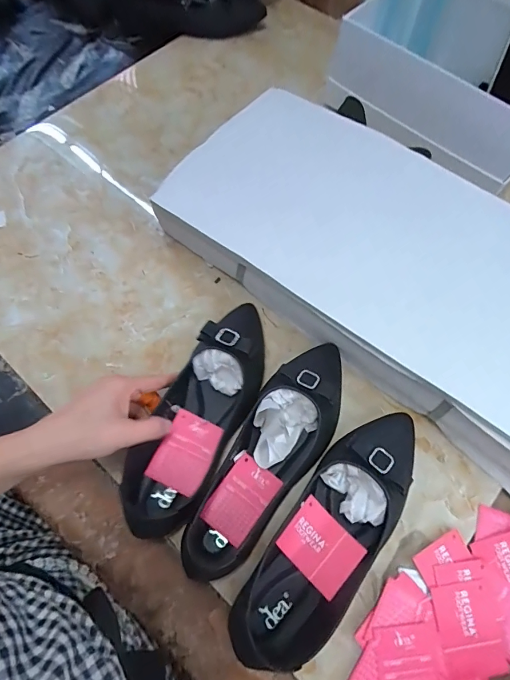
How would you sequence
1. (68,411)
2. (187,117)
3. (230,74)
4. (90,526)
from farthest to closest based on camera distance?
1. (230,74)
2. (187,117)
3. (90,526)
4. (68,411)

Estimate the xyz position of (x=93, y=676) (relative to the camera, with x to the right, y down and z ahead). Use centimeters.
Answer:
(-9.9, 20.7, 24.6)

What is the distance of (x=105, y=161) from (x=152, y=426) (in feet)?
1.44

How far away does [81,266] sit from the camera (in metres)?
0.52

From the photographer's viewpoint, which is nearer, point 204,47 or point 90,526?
point 90,526

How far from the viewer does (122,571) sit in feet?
1.27

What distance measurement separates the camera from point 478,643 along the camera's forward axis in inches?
14.22

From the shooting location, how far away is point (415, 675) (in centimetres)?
34.8

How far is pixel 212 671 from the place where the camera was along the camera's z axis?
354 millimetres

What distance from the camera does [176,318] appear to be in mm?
492

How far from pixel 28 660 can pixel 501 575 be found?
397 mm

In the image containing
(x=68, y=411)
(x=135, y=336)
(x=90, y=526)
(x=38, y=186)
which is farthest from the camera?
(x=38, y=186)

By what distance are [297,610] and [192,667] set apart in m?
0.10

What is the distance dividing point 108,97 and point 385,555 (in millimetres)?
742

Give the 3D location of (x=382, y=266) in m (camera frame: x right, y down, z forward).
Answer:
(0.180, -0.105, 0.567)

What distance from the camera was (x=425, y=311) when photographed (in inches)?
22.04

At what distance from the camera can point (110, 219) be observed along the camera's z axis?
550 mm

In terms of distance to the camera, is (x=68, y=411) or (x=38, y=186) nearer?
(x=68, y=411)

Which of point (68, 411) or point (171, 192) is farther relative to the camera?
point (171, 192)

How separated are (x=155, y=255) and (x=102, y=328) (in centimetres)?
11.9

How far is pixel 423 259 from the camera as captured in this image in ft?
1.78

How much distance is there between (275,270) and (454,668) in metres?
0.49

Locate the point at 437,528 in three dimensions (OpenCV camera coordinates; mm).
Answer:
(181, 187, 399)
